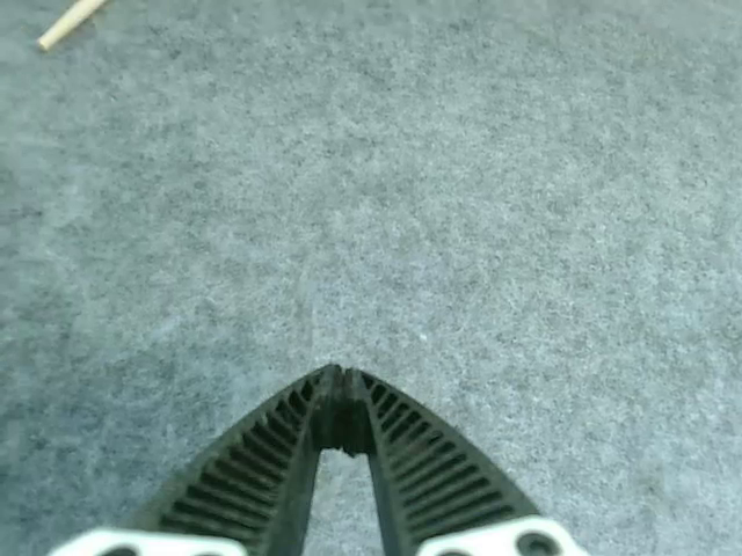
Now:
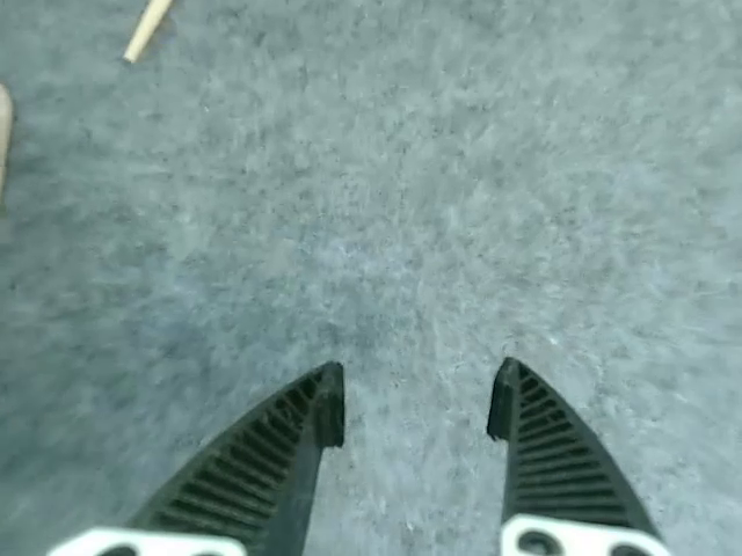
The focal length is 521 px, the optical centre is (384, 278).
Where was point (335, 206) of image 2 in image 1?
[228, 199]
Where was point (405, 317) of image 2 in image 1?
[285, 305]
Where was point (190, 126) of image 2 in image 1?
[93, 112]
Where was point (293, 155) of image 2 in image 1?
[193, 151]
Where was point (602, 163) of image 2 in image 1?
[469, 198]
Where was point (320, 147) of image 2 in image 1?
[220, 148]
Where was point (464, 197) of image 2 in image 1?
[350, 208]
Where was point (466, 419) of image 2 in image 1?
hidden
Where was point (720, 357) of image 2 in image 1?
[566, 366]
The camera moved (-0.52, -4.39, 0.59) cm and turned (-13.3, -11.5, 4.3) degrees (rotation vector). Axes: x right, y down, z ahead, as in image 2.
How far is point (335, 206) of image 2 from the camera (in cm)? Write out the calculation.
Same point in image 1: (228, 199)
Lens distortion: small
With the camera's turn undone = (228, 199) rotated by (13.3, 11.5, -4.3) degrees = (321, 83)
Parallax in y = 83 - 206 = -123 px
Pixels from centre = 83 - 278 = -195 px
Depth = (focal length * move down - pixels from centre * move ahead) / parallax = (521 * (-4.39) - (-195) * 0.59) / (-123) = (-2287.19 - (-115.05)) / (-123) = -2172.14 / (-123) = 17.7 cm
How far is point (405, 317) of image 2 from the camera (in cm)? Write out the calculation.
Same point in image 1: (285, 305)
Lens distortion: small
With the camera's turn undone = (285, 305) rotated by (13.3, 11.5, -4.3) degrees = (388, 187)
Parallax in y = 187 - 317 = -130 px
Pixels from centre = 187 - 278 = -91 px
Depth = (focal length * move down - pixels from centre * move ahead) / parallax = (521 * (-4.39) - (-91) * 0.59) / (-130) = (-2287.19 - (-53.69)) / (-130) = -2233.5 / (-130) = 17.2 cm
